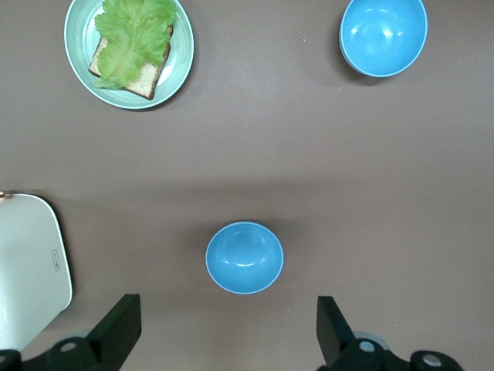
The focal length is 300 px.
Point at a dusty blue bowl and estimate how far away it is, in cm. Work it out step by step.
Pixel: (244, 257)
Opposite edges: (205, 257), (283, 257)
Size in pixels = 283 − 205 = 78 px
True size ≈ 13.5 cm
Distance = focal length × true size / size in pixels = 300 × 13.5 / 78 = 51.9 cm
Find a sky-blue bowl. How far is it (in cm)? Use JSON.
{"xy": [384, 35], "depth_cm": 49.0}
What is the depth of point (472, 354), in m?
0.64
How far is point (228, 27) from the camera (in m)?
0.49
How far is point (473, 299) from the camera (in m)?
0.61
